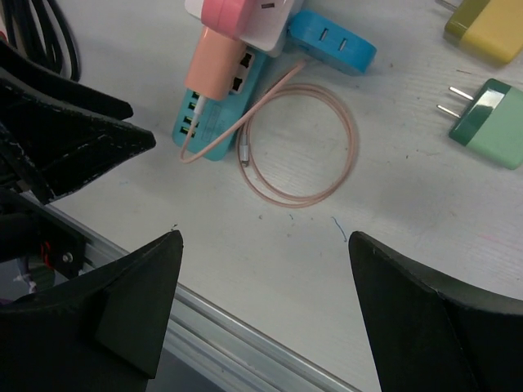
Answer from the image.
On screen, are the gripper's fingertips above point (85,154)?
no
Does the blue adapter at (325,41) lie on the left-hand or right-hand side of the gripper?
right
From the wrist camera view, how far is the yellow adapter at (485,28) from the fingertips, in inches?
7.1
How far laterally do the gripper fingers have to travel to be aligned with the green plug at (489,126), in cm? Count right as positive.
+13.6
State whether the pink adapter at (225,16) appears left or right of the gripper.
left
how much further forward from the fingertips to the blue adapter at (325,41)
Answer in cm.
11.5
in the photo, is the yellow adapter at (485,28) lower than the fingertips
no
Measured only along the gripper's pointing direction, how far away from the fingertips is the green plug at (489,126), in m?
0.077
